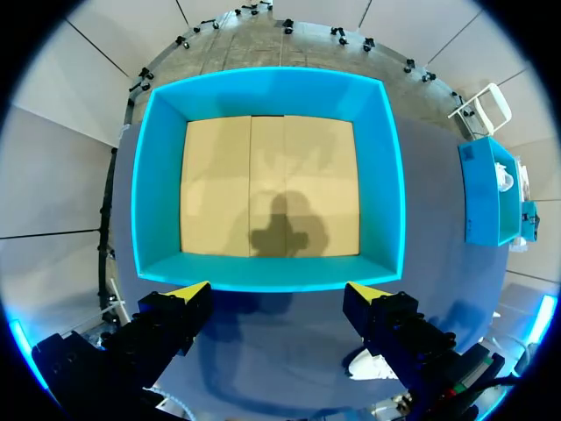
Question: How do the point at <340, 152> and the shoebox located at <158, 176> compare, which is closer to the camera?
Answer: shoebox located at <158, 176>

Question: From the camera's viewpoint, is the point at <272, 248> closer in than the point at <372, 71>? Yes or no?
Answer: yes

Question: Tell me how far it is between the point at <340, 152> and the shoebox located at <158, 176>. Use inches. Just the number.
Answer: 13.3

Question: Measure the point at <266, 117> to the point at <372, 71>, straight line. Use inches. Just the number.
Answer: 62.8

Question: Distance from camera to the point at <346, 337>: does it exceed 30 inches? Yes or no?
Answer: no

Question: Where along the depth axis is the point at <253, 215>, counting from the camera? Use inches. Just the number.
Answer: 13.3

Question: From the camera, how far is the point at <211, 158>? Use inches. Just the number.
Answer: 13.2

